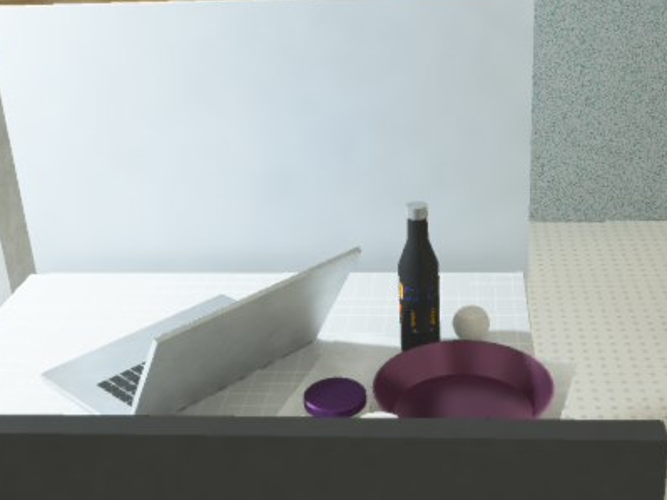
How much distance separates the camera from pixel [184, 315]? 1.60 m
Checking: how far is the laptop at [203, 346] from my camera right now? 1.25 m
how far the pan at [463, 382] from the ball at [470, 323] 0.11 m
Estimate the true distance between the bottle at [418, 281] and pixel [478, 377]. 0.16 m
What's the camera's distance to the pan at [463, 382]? 1.37 m
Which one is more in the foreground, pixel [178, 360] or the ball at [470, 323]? pixel [178, 360]
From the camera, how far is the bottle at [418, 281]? 1.40 m
